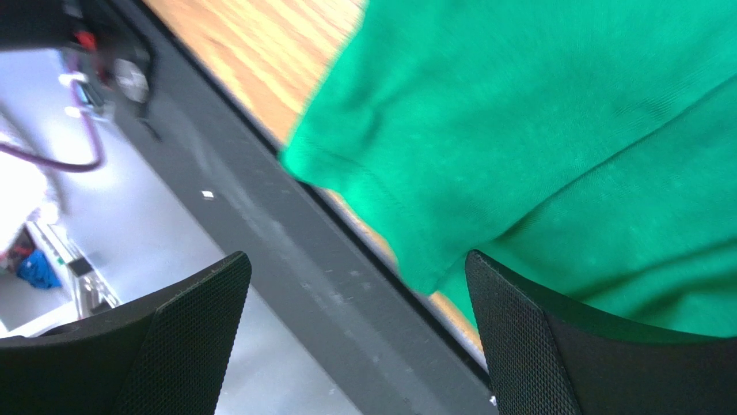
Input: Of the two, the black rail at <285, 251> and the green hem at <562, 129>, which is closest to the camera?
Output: The green hem.
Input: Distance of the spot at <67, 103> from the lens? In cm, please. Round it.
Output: 40 cm.
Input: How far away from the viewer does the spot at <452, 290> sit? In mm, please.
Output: 184 mm.
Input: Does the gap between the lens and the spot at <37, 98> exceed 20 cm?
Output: Yep.
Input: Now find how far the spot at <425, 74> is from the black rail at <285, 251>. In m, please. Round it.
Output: 0.16 m.
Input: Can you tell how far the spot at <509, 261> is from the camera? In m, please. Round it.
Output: 0.16 m.
